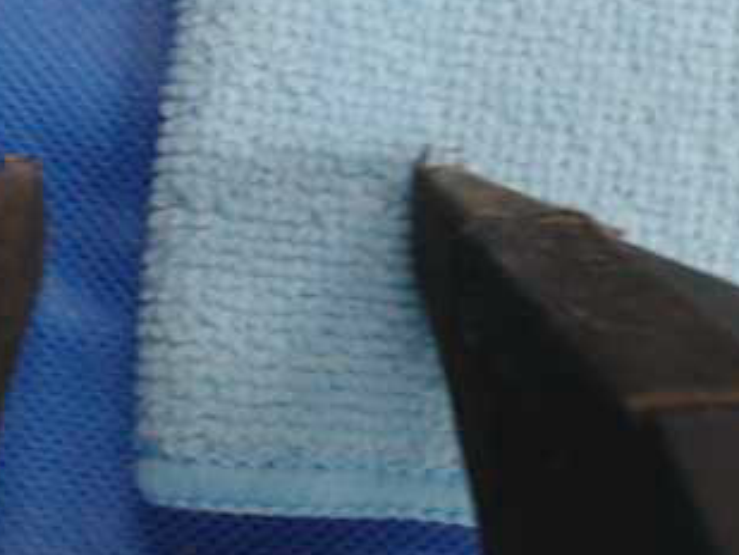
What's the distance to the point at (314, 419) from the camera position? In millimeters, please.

Roughly 155 millimeters

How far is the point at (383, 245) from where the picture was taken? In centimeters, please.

Roughly 16 centimeters

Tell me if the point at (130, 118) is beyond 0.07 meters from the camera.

Yes

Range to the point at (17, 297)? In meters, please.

Roughly 0.15 meters

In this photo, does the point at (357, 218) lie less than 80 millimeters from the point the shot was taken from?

No

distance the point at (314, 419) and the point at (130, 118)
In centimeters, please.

Roughly 4 centimeters

